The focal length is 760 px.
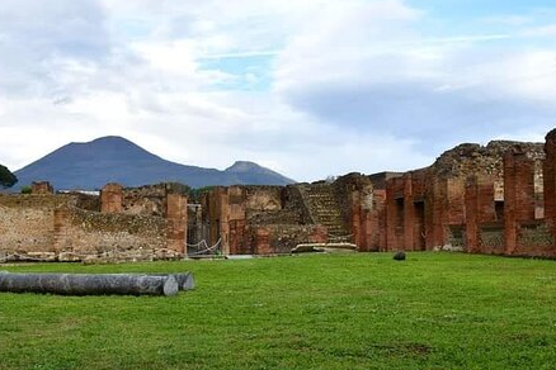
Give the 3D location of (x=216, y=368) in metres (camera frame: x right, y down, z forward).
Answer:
(-0.55, 1.63, 6.74)

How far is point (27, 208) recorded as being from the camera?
1214 inches

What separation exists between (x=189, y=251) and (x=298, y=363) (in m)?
36.8

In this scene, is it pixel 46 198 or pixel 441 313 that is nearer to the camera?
pixel 441 313

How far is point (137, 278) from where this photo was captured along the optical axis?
12.7m

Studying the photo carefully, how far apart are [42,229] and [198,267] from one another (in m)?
13.4

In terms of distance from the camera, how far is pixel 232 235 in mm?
36548

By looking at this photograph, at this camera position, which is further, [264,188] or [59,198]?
[264,188]

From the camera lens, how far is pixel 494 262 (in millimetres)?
19260

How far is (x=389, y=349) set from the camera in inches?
293

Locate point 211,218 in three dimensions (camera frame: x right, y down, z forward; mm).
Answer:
(-3722, 1883, 42509)

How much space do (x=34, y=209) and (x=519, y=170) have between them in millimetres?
19017

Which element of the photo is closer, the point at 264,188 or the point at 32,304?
the point at 32,304

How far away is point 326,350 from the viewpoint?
740 cm

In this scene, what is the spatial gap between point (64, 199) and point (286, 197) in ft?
50.1

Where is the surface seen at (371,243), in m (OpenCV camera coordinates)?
(3.93, 2.49, 32.17)

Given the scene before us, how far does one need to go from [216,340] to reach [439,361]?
2.40 metres

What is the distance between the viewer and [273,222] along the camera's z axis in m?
38.2

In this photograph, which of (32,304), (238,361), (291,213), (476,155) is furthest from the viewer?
(291,213)

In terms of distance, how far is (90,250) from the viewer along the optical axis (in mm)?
29340

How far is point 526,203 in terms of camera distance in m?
22.4

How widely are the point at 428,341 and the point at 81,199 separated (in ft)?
107

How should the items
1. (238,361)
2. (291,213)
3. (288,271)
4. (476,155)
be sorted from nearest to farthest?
(238,361)
(288,271)
(476,155)
(291,213)
